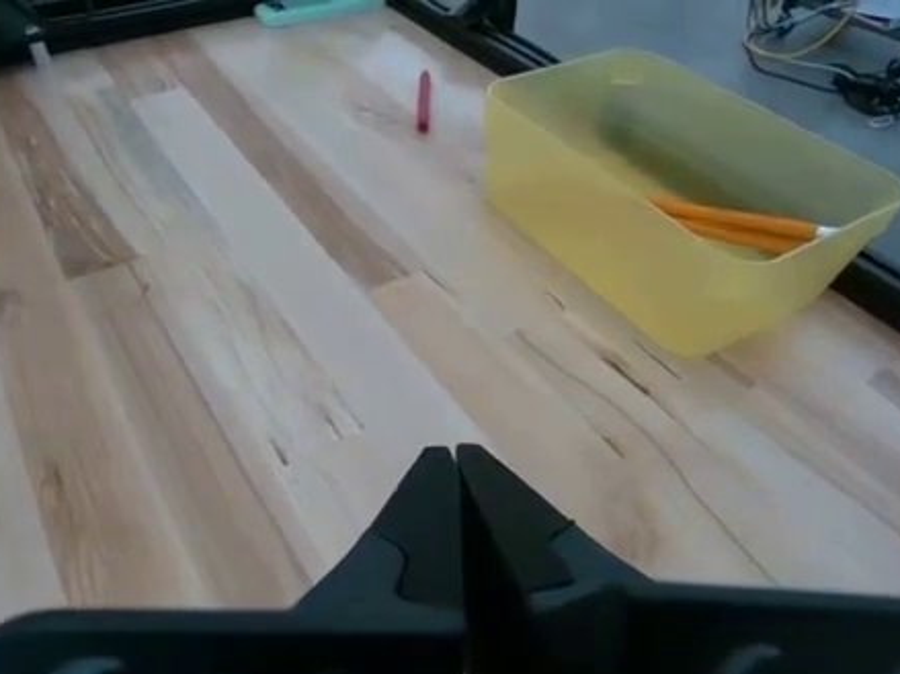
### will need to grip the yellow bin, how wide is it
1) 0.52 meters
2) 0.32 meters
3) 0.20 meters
3

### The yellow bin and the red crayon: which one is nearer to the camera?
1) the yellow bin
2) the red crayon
1

